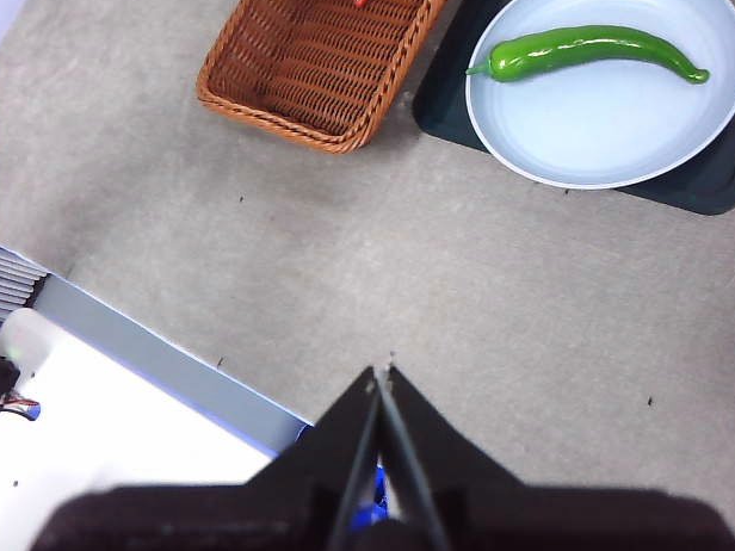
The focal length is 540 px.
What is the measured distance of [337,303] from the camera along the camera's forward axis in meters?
0.46

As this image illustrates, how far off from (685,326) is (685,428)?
0.223 feet

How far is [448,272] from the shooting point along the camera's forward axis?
433 millimetres

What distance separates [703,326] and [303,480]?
0.37 metres

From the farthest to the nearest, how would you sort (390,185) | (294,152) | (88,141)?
(88,141) > (294,152) > (390,185)

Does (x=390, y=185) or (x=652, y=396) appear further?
(x=390, y=185)

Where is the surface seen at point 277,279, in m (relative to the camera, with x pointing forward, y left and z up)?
(0.488, 0.081, -0.004)

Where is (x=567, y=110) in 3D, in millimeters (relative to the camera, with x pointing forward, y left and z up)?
(427, -159, 132)

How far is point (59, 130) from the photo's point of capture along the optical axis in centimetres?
64.8

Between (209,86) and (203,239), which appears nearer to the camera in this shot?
(209,86)

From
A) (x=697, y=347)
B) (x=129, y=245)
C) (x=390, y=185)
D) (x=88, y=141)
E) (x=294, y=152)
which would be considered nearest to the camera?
(x=697, y=347)

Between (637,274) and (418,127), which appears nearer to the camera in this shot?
(637,274)

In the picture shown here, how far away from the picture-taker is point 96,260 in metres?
0.57

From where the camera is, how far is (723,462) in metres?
0.34

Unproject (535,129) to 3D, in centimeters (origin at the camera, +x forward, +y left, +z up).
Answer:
(43.3, -13.5, 11.8)

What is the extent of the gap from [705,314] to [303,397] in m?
0.30

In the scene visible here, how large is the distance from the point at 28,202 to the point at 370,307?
450 millimetres

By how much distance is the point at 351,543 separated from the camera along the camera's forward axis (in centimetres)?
7.0

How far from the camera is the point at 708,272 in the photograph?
0.37 metres

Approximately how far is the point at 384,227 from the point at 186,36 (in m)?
0.35

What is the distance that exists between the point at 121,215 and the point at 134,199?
22 mm

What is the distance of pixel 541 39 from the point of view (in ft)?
1.36

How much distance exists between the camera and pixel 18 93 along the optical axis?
2.281 ft
